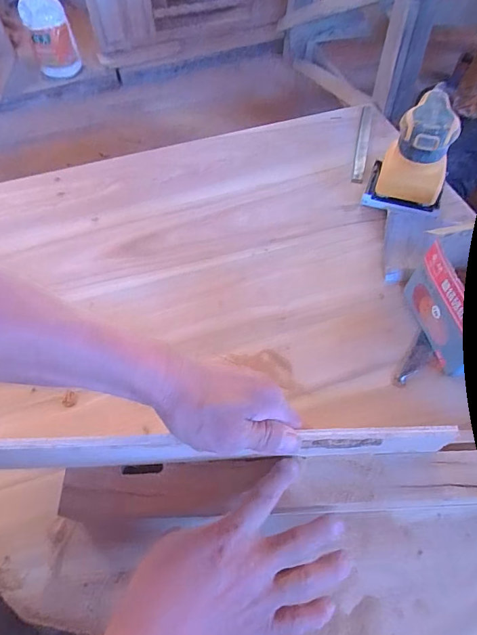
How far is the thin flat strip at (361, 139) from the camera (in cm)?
71.2
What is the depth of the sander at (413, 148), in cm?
59.0
